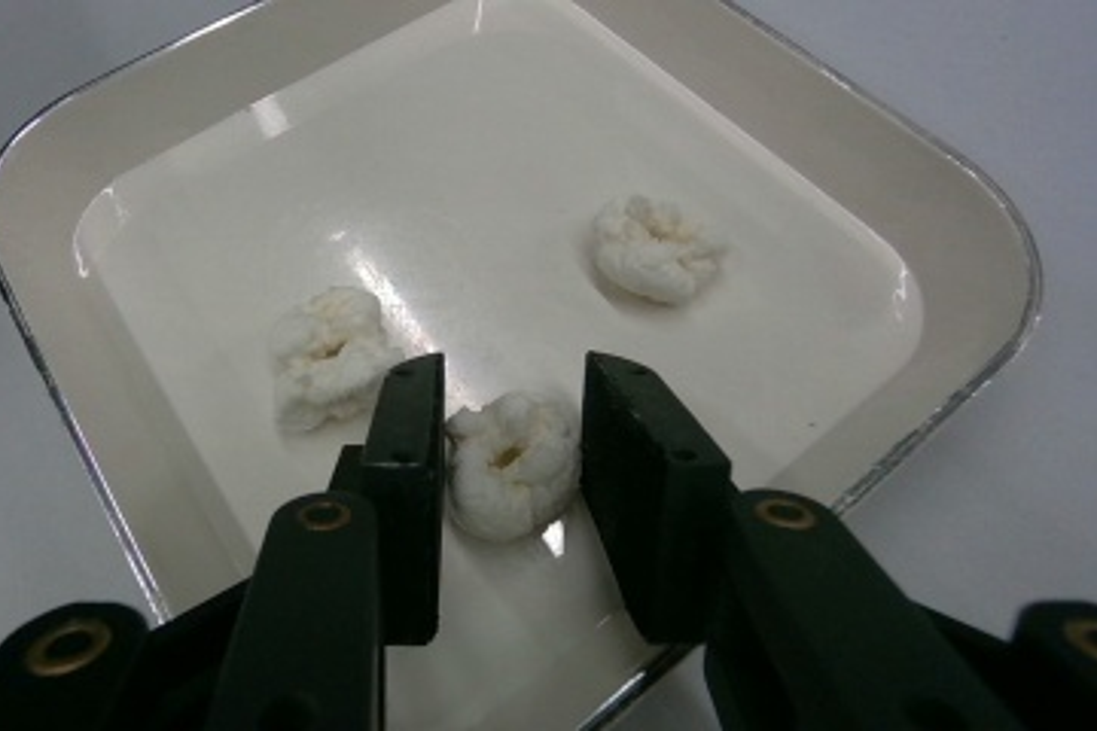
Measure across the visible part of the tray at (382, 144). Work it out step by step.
Real span ≈ 16.6 cm
Edges: (29, 340), (992, 184)
Apparent span = sqrt((992 - 29)^2 + (340 - 184)^2) = 976 px
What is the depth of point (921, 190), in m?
0.121
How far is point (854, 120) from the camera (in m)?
0.126
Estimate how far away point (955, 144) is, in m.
0.141
